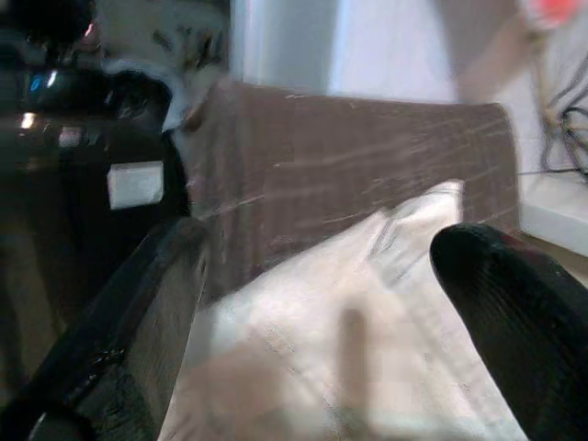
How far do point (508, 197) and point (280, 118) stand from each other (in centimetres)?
24.6

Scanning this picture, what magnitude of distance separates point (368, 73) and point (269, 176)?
0.147 metres

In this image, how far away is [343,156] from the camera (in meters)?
0.274

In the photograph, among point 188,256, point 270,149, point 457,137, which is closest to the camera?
point 188,256

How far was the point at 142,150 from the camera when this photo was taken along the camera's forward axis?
0.421 m

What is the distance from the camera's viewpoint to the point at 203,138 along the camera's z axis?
239 millimetres

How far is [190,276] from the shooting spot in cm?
8.5

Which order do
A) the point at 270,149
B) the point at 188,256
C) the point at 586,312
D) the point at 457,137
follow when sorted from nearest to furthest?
the point at 586,312, the point at 188,256, the point at 270,149, the point at 457,137

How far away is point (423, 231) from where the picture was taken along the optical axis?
0.773 feet

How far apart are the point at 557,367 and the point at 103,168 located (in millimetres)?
426

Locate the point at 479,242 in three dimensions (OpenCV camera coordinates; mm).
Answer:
(42, 6, 84)

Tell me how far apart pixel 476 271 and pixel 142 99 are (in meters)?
0.459

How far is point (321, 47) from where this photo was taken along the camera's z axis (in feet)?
1.045

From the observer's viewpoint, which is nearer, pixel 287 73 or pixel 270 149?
pixel 270 149

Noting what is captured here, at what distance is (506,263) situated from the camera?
74 mm

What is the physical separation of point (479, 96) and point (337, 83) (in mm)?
177

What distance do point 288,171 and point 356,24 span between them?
0.145 meters

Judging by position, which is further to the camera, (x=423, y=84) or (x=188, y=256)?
(x=423, y=84)

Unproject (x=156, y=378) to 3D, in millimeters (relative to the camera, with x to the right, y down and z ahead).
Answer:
(-25, 30, 68)

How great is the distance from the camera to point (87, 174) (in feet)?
1.287

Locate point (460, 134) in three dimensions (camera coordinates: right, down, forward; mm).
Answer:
(151, -74, 335)

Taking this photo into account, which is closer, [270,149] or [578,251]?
[270,149]

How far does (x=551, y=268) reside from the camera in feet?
0.231
